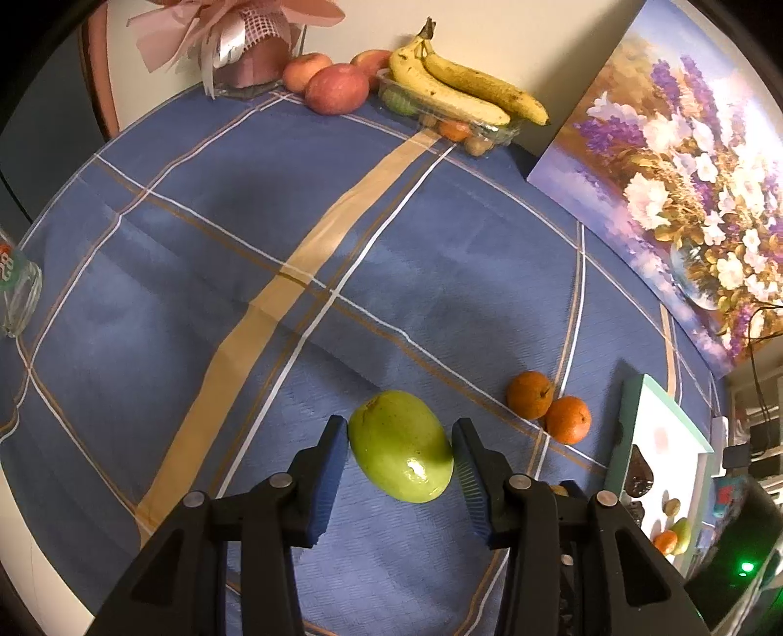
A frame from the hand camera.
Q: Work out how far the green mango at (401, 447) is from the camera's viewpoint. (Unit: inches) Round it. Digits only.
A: 4
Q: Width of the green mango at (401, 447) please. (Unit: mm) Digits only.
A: 35
